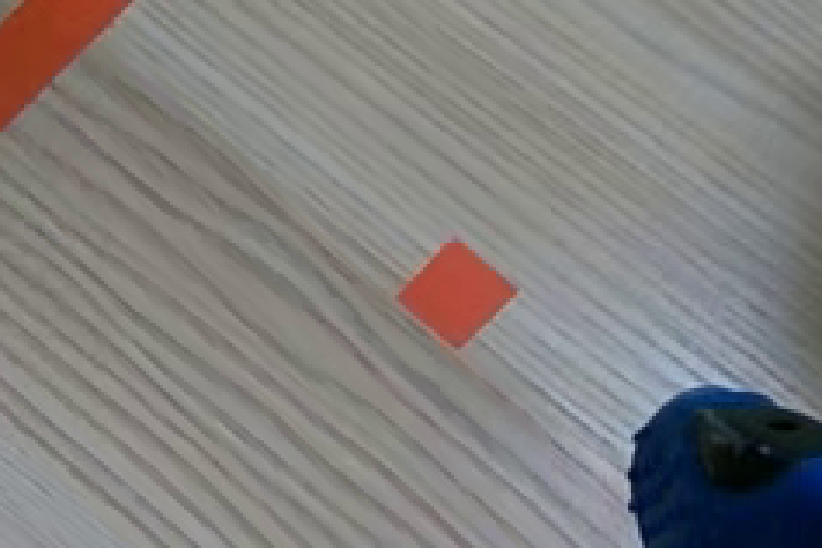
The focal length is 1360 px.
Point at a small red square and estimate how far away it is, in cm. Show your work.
Pixel: (456, 289)
Endpoints: (427, 327), (485, 262)
Size in pixels = sqrt((485 - 427)^2 + (327 - 262)^2) = 87 px
Real size ≈ 2.1 cm
Distance = focal length * real size / size in pixels = 1360 * 2.1 / 87 = 32.8 cm
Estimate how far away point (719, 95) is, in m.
0.330
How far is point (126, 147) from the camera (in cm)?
32.3
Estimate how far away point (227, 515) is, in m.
0.300
